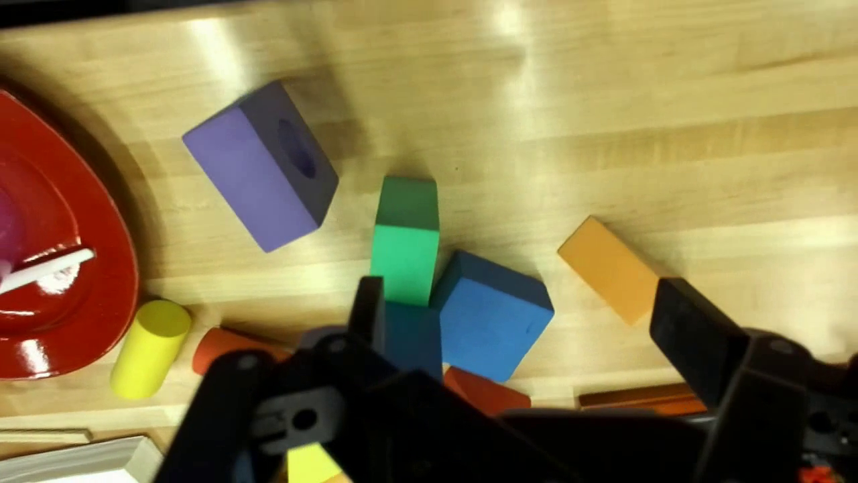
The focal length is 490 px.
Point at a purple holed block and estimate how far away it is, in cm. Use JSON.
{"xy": [261, 168], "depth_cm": 25.3}
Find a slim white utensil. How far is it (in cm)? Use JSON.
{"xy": [50, 270], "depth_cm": 35.2}
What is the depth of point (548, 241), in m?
0.361
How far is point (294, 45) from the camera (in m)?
0.296
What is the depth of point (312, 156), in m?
0.304
